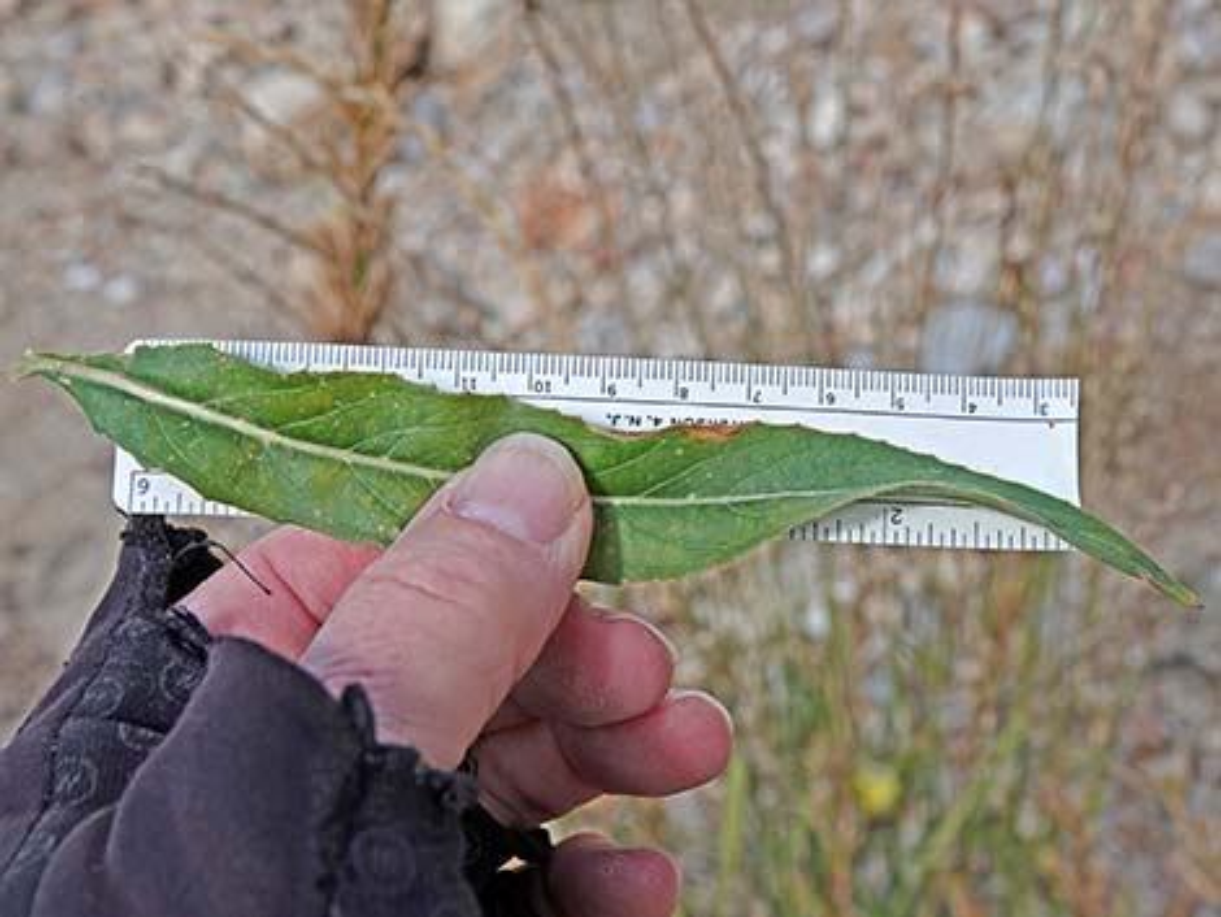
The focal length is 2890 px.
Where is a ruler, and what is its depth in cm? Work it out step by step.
Position in the image: (731, 396)
Edges: (146, 341), (1074, 442)
Span in pixels = sqrt((1074 - 146)^2 + (442 - 341)^2) = 933 px
Physical span ≈ 13.1 cm
Depth = focal length * physical span / span in pixels = 2890 * 13.1 / 933 = 40.6 cm
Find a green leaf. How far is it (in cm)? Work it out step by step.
Position in the image: (424, 440)
Edges: (19, 367), (1193, 596)
Span in pixels = sqrt((1193 - 19)^2 + (596 - 367)^2) = 1196 px
Physical span ≈ 15.9 cm
Depth = focal length * physical span / span in pixels = 2890 * 15.9 / 1196 = 38.4 cm
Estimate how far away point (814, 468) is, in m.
0.38
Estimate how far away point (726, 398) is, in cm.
40.5
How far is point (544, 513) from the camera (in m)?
0.37
